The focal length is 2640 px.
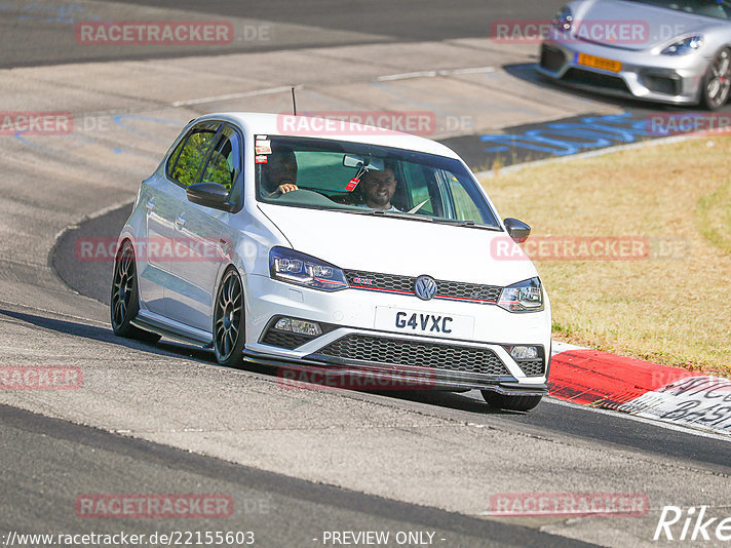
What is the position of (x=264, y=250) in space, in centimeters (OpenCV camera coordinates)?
(-60, -14, 1574)

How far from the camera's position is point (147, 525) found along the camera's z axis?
10645 mm

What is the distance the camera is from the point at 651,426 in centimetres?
1738

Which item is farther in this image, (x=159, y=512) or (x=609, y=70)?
(x=609, y=70)

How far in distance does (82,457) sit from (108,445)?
38 cm

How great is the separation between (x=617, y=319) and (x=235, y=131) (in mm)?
5609

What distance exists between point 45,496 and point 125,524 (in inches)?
20.7

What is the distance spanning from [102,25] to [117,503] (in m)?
38.4

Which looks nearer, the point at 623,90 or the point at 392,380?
the point at 392,380

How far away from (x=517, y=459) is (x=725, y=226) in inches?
666

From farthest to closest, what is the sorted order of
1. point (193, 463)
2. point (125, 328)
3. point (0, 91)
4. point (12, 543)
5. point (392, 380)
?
point (0, 91), point (125, 328), point (392, 380), point (193, 463), point (12, 543)

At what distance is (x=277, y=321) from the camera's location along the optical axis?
15.4 metres

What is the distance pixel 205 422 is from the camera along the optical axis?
43.8ft

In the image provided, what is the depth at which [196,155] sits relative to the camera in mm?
19131

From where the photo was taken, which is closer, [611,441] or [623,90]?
[611,441]

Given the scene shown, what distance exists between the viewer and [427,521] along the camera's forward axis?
37.3 feet

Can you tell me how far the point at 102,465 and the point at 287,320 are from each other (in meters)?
3.78

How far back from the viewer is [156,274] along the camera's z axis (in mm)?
18680

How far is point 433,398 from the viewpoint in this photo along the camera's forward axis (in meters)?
17.4

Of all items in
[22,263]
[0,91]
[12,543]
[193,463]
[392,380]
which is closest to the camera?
[12,543]

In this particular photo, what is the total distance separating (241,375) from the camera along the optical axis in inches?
613

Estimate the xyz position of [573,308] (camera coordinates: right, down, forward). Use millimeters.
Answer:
(1860, 308, 23632)

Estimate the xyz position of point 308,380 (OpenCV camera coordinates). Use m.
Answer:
(-0.35, 0.65, 16.22)
